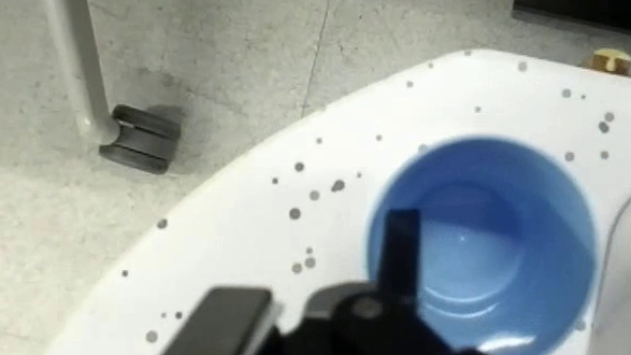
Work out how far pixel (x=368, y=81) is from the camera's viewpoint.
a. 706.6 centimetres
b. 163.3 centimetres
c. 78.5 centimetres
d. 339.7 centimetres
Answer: c
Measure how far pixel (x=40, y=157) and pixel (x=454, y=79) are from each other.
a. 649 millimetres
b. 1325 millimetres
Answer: a
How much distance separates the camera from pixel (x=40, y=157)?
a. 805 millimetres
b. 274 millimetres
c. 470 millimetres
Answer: a
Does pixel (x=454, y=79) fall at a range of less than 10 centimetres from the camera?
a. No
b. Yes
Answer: a
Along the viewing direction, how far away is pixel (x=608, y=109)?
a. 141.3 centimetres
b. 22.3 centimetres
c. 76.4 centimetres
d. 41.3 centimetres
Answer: b
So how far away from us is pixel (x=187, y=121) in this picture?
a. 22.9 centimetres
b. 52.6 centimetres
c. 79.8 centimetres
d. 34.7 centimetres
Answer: c
